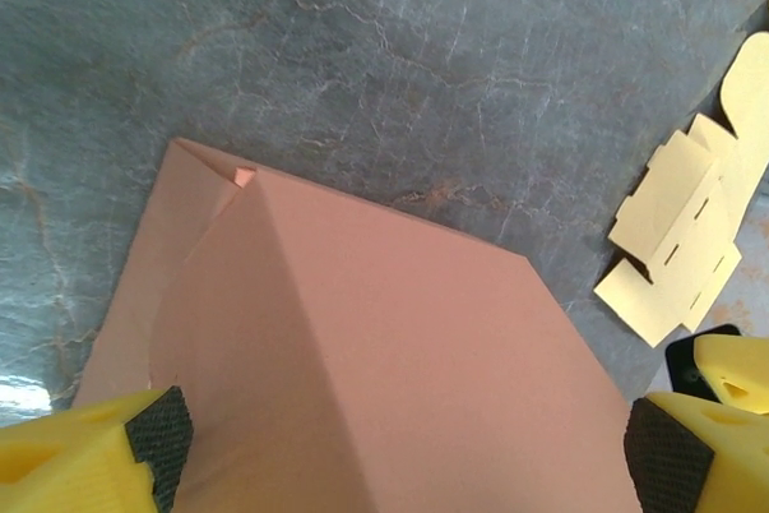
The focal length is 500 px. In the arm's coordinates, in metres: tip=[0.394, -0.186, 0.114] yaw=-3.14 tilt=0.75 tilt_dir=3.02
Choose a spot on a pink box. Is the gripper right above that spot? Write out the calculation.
Pink box: at (383, 355)
Where the gripper would land: (408, 414)
Offset right in the picture ≈ 0.004 m
Offset up in the picture ≈ 0.003 m
Picture right, in the arm's axes = (cos(yaw), sin(yaw)) = (cos(-3.14), sin(-3.14)) = (-1.000, -0.002)
Picture up, in the arm's axes = (-sin(yaw), cos(yaw)) = (0.002, -1.000)
Move = offset right * picture right + offset up * picture up = 0.004 * (-1.000, -0.002) + 0.003 * (0.002, -1.000) = (-0.004, -0.003) m
Target = tip + move = (0.394, -0.186) + (-0.004, -0.003) = (0.390, -0.189) m
Length of the move = sqrt((-0.004)^2 + (-0.003)^2) = 0.005 m
Lined up (within 0.02 m)? 0.005 < 0.02, so yes
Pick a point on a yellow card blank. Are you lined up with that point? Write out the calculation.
Yellow card blank: at (682, 227)
Where the gripper would land: (408, 414)
Offset right in the picture ≈ 0.348 m
Offset up in the picture ≈ -0.129 m (as if seen from straight overhead; perspective puts the point's pixel above the landing spot)
Picture right, in the arm's axes = (cos(yaw), sin(yaw)) = (cos(-3.14), sin(-3.14)) = (-1.000, -0.002)
Picture up, in the arm's axes = (-sin(yaw), cos(yaw)) = (0.002, -1.000)
Move = offset right * picture right + offset up * picture up = 0.348 * (-1.000, -0.002) + (-0.129) * (0.002, -1.000) = (-0.348, 0.128) m
Target = tip + move = (0.394, -0.186) + (-0.348, 0.128) = (0.046, -0.058) m
Length of the move = sqrt((-0.348)^2 + 0.128^2) = 0.371 m
Lined up (within 0.02 m)? 0.371 >= 0.02, so no
